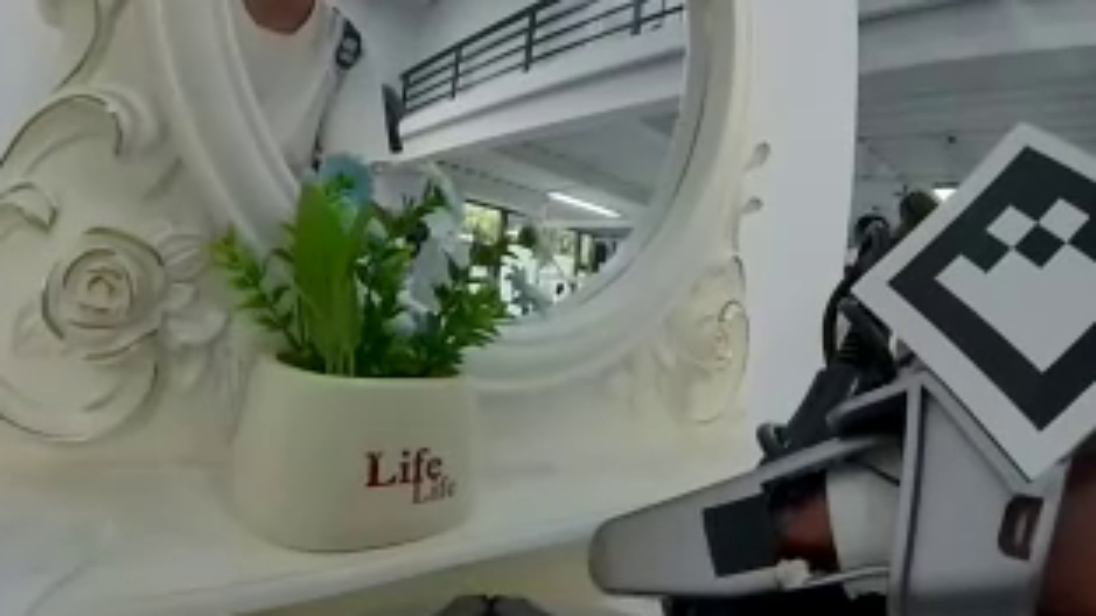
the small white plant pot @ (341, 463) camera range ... 0.22 meters
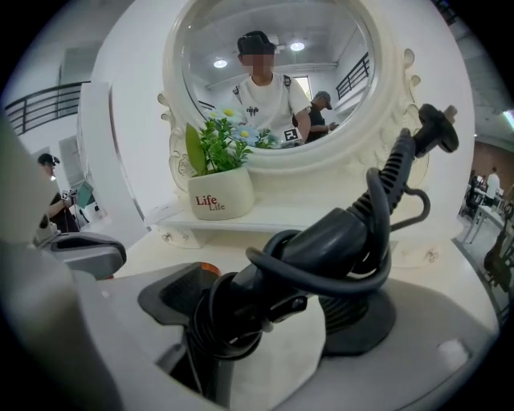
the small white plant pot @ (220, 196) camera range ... 0.18 meters
